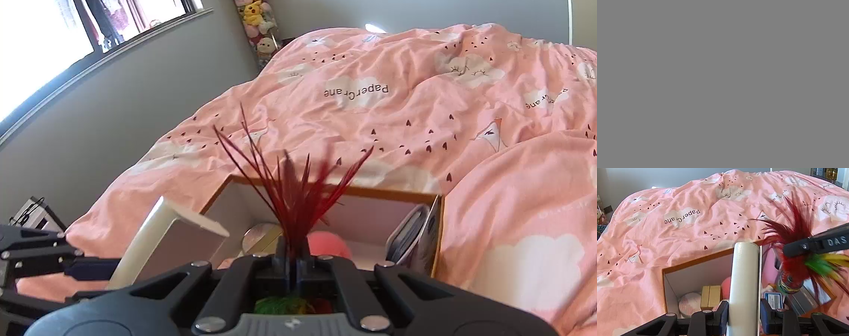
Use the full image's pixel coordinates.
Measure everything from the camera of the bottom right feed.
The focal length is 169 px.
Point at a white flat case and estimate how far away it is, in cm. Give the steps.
Pixel: (745, 284)
Edge pixels: (729, 295), (760, 297)
Span in the image = √((760 - 729)² + (297 - 295)²) = 31 px
Real span ≈ 2.7 cm
Distance = focal length · real span / span in the image = 169 · 2.7 / 31 = 14.7 cm
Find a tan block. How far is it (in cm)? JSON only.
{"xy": [710, 297], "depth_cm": 35.6}
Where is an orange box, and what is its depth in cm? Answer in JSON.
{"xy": [689, 264], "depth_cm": 35.9}
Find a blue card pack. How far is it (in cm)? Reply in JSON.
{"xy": [773, 299], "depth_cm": 33.4}
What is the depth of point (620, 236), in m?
0.617
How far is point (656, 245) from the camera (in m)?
0.570
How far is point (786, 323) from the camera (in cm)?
8.6
